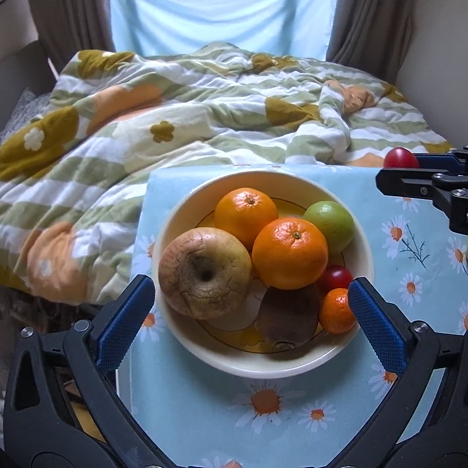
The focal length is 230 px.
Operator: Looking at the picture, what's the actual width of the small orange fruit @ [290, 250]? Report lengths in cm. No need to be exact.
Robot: 6 cm.
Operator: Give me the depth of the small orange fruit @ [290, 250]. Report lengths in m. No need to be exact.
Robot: 0.16 m.
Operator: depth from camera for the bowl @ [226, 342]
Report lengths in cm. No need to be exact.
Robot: 17 cm.
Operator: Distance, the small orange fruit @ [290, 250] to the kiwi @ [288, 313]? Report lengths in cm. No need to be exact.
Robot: 5 cm.
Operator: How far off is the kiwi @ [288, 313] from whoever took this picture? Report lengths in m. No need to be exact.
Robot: 0.16 m.
